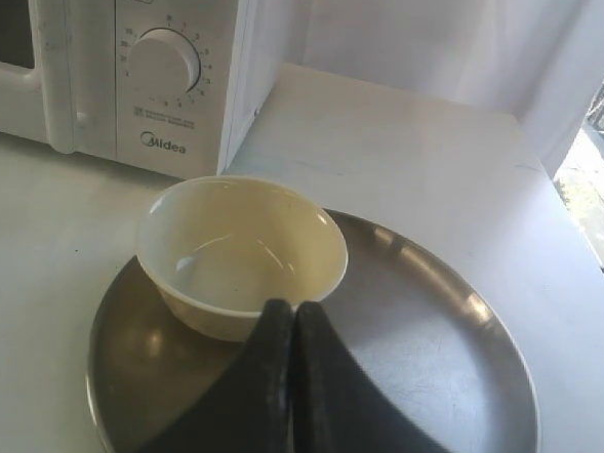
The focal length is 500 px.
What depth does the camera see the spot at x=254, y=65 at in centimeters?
44.1
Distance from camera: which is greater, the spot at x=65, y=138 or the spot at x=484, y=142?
spot at x=484, y=142
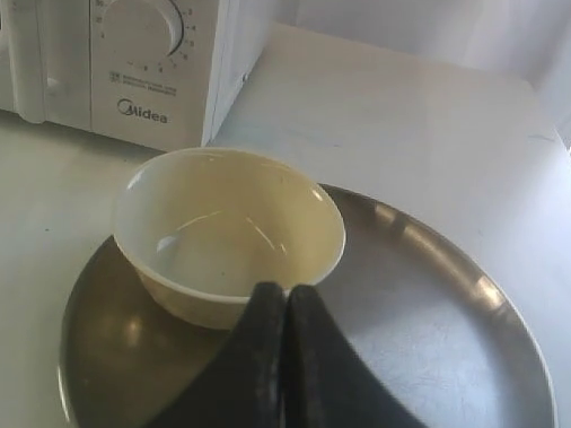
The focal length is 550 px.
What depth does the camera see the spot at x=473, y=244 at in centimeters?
41.6
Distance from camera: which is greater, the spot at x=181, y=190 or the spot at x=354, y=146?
spot at x=354, y=146
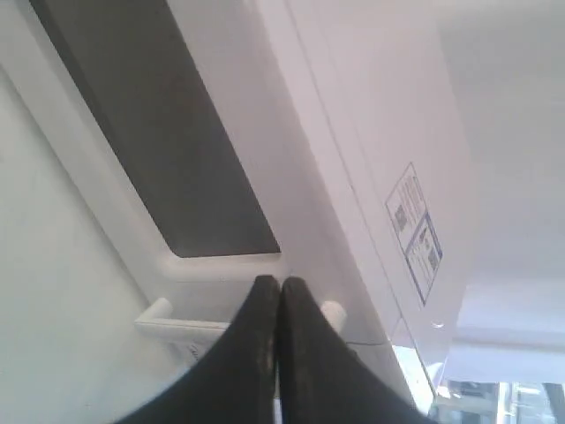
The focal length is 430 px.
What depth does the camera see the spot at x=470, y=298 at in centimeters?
78.8
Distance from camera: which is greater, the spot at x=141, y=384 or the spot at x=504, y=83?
spot at x=504, y=83
